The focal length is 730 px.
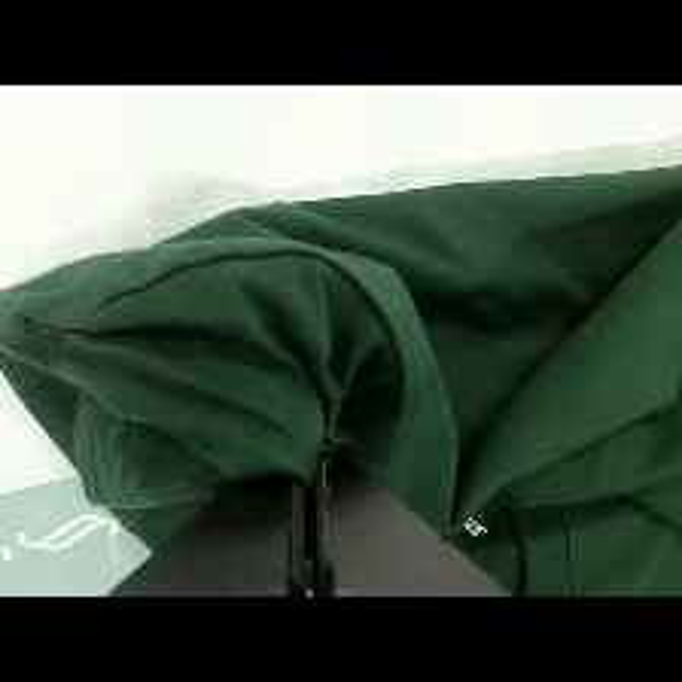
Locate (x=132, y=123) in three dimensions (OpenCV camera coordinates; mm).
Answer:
(-60, -74, 236)

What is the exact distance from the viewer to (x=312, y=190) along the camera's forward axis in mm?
256

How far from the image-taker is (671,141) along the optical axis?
0.296 metres

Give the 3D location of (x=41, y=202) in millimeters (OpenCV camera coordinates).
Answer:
(-87, -48, 231)

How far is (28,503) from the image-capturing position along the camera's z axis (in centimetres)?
23.9

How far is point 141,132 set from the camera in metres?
0.237

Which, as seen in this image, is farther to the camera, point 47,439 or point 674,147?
point 674,147

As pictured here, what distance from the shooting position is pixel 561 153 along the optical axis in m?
0.282

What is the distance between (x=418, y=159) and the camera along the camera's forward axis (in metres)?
0.266

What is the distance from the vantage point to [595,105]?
28.5 cm

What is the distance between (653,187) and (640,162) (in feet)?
0.123

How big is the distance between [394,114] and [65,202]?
0.118 meters

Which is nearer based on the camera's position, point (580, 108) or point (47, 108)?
point (47, 108)

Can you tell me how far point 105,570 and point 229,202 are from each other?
13.2 centimetres

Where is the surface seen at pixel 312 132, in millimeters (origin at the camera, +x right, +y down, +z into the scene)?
(-2, -77, 254)

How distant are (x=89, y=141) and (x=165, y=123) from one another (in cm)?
2.5

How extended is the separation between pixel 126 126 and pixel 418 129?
103 mm

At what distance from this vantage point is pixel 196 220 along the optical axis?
245 millimetres

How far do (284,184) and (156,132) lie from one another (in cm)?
4.6

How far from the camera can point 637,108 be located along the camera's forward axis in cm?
29.0
